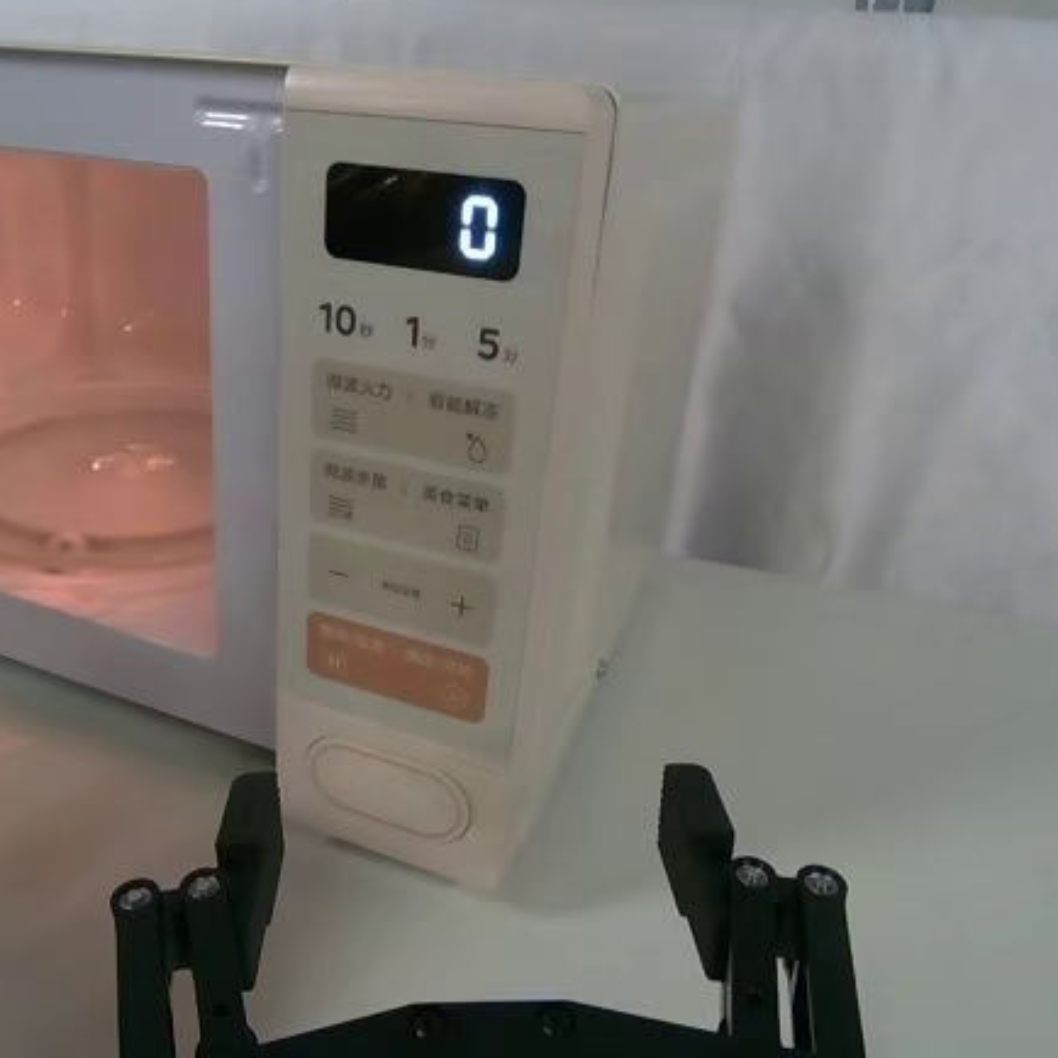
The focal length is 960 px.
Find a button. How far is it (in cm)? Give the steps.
Pixel: (408, 795)
Endpoints: (308, 760), (468, 817)
Span in the image = √((468 − 308)² + (817 − 760)²) = 170 px
Physical span ≈ 5.9 cm
Distance from the camera = focal length × physical span / span in the image = 960 × 5.9 / 170 = 33.3 cm
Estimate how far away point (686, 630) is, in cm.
49.3
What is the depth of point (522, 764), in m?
0.302
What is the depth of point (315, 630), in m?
0.304
